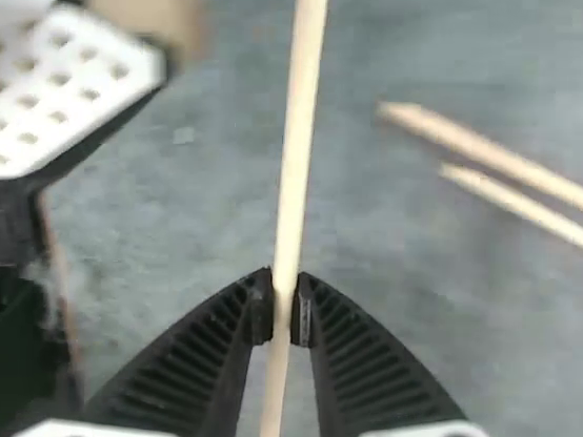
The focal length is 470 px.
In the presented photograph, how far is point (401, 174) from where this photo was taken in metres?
0.165

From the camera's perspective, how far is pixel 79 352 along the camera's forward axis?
184 mm

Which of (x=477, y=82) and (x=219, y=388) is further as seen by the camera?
(x=477, y=82)

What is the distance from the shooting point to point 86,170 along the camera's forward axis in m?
0.162

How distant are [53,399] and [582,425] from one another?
0.218 metres

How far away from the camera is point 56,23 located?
134mm

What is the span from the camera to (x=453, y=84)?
0.155 meters

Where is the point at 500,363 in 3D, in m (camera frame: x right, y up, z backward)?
(0.085, -0.059, -0.190)

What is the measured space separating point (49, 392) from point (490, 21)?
204 millimetres

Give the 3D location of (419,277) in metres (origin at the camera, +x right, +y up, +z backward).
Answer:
(0.048, -0.022, -0.178)

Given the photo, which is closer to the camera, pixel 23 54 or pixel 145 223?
pixel 23 54

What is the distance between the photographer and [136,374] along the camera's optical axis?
92 mm

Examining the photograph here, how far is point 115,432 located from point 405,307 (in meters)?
0.128

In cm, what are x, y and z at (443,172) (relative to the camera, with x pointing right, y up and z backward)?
(5.4, 1.6, -16.5)

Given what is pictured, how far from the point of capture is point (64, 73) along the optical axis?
139mm

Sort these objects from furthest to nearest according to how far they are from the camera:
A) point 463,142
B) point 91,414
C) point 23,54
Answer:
point 463,142, point 23,54, point 91,414

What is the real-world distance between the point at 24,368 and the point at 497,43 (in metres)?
0.193

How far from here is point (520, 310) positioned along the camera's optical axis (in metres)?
0.183

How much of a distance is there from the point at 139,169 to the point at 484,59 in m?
0.120

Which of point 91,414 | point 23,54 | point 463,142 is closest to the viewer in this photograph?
point 91,414

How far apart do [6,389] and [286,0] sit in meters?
0.155

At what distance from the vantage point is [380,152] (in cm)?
16.2

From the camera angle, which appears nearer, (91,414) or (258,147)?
(91,414)
